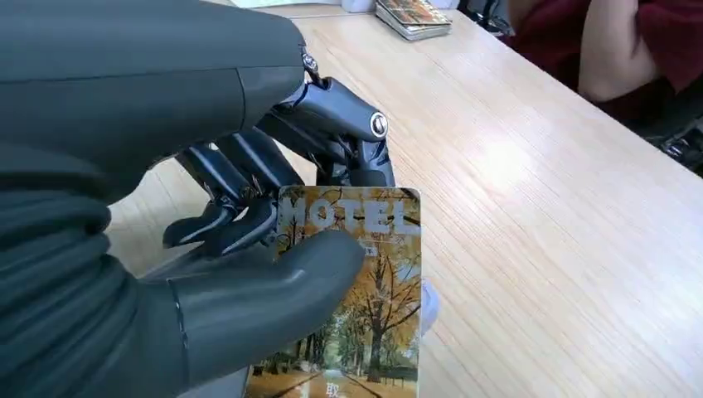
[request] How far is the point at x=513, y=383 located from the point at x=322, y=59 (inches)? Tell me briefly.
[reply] Roughly 9.9 inches in a straight line.
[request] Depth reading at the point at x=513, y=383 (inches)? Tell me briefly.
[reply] Approximately 5.6 inches.
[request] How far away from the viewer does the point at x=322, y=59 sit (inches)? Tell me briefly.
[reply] The depth is 11.2 inches.
